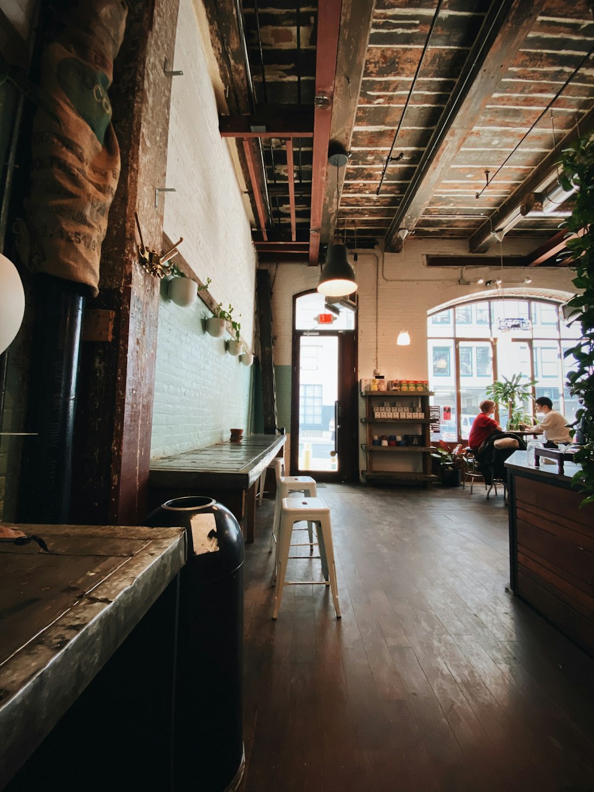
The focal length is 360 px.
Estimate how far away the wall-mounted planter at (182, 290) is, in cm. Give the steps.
Endpoints: (167, 291), (197, 291)
True span: about 18.4 cm
Span in pixels = 197 - 167 = 30 px
Distance = focal length * true span / span in pixels = 360 * 18.4 / 30 = 220.8 cm
